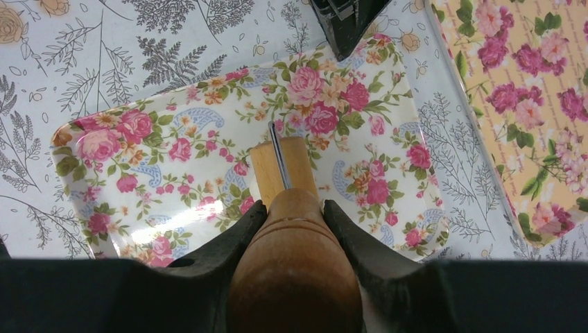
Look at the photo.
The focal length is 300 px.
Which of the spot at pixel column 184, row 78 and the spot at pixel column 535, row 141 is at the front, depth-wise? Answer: The spot at pixel column 184, row 78
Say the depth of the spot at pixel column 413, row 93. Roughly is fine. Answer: 29 centimetres
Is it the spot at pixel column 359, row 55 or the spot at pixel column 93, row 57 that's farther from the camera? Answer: The spot at pixel column 359, row 55
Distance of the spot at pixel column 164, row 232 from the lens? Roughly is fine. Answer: 25 centimetres
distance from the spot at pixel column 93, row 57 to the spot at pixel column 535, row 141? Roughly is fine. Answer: 43 centimetres
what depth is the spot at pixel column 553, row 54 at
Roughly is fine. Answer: 32 centimetres
